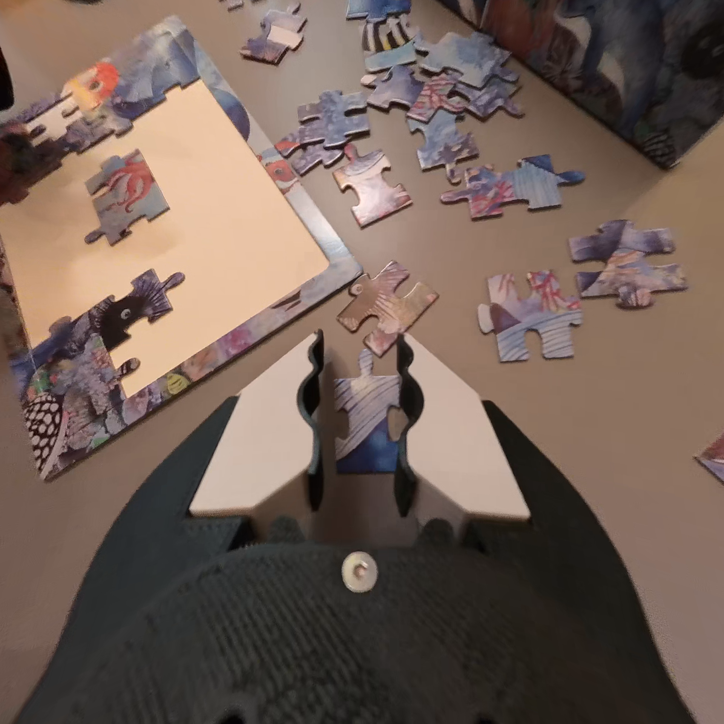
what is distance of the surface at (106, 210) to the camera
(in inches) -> Roughly 8.4 inches from the viewpoint.
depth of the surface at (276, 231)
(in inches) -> It's roughly 7.4 inches from the lens.
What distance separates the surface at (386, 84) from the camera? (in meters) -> The surface at (386, 84) sits about 0.203 meters away.
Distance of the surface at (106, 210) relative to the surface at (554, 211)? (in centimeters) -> I get 29.0 centimeters.
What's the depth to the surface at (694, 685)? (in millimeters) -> The camera is 111 millimeters from the surface at (694, 685).
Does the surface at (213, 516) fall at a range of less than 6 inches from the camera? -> Yes
